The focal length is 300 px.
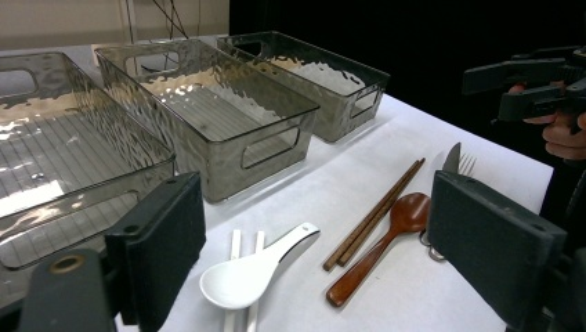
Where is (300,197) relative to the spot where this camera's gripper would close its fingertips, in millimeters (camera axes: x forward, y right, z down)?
(225, -1, 27)

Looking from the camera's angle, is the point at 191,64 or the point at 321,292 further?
the point at 191,64

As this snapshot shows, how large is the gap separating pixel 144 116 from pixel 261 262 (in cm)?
21.9

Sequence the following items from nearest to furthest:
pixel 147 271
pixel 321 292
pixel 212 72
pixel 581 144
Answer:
pixel 147 271 → pixel 321 292 → pixel 581 144 → pixel 212 72

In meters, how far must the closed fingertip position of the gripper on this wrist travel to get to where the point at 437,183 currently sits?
0.042

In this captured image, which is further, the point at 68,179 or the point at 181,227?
the point at 68,179

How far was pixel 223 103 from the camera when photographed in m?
0.476

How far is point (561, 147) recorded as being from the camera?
0.295 meters

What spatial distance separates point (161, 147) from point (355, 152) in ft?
0.892

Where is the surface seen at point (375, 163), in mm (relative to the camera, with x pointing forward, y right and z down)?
(417, 115, -4)

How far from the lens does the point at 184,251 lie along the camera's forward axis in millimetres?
86

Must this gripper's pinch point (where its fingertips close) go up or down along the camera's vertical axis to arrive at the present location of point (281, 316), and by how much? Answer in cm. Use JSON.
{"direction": "down", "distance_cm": 10.7}

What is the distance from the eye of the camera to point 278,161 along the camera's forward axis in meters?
0.348

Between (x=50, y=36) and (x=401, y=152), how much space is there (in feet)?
3.370

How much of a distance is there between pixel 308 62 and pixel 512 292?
1.849 feet

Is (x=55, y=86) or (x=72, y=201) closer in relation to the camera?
(x=72, y=201)

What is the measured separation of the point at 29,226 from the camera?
17.9 centimetres

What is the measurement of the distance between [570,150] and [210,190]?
35.6 centimetres

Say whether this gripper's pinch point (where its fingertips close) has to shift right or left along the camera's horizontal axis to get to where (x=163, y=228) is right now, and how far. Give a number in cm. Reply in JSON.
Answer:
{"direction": "left", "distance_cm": 4.1}

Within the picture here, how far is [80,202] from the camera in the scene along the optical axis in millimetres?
194

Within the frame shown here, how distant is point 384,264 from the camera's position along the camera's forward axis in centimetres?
28.3

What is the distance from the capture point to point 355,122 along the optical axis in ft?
1.538

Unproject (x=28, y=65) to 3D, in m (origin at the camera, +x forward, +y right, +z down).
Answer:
(0.340, -0.302, -0.115)

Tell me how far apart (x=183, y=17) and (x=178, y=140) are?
111.8cm

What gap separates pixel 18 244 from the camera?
0.768 ft

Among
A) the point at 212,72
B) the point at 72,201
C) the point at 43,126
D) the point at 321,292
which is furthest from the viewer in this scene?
the point at 212,72

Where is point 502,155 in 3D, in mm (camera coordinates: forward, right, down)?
(502, 354, -19)
